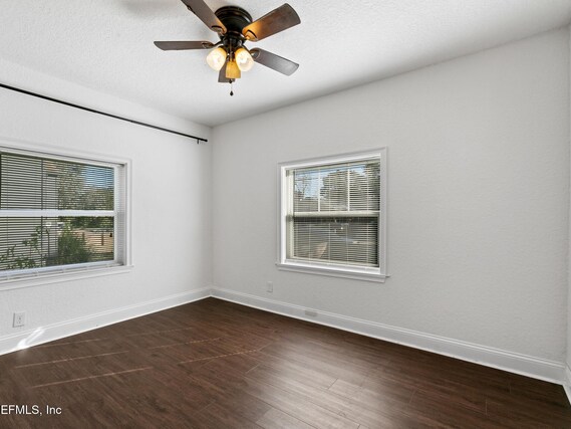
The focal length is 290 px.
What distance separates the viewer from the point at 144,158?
3676mm

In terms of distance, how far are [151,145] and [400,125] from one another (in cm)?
307

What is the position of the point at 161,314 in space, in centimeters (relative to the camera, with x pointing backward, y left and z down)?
(-364, 162, 130)

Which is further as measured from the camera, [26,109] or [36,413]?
[26,109]

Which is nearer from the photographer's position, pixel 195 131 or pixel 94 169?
pixel 94 169

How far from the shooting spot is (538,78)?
91.5 inches

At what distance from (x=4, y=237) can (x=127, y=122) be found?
178 cm

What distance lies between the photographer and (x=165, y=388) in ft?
6.83

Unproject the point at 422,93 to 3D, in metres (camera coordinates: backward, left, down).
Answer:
(-2.81, -1.31, -1.15)

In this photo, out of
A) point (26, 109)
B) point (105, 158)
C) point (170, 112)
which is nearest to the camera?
point (26, 109)

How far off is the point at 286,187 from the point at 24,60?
2964 mm

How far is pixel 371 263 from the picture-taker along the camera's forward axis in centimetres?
321

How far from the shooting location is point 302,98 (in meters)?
3.53

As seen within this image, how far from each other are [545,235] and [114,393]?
3425mm

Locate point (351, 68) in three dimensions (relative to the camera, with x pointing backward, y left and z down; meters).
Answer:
(-2.81, -0.64, -1.41)

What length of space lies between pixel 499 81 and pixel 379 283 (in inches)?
81.5

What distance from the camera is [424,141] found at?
2798 millimetres

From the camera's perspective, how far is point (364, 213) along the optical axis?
325cm

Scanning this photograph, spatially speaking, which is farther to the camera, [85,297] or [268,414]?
[85,297]

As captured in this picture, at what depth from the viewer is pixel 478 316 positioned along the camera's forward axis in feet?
8.33

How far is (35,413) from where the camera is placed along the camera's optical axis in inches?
69.6

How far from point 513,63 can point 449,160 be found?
86cm

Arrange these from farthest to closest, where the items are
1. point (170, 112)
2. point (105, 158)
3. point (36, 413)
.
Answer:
1. point (170, 112)
2. point (105, 158)
3. point (36, 413)
